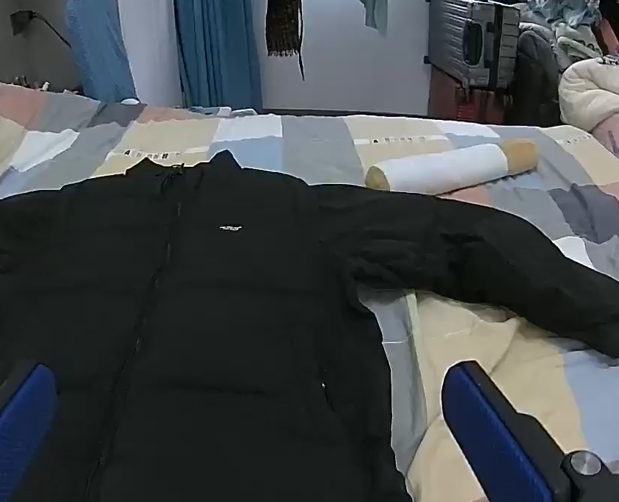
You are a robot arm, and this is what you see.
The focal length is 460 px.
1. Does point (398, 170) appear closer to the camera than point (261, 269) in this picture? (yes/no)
no
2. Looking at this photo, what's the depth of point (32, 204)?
Point (32, 204) sits about 686 mm away.
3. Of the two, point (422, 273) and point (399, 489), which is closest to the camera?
Point (399, 489).
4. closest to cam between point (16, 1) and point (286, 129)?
Point (286, 129), I think.
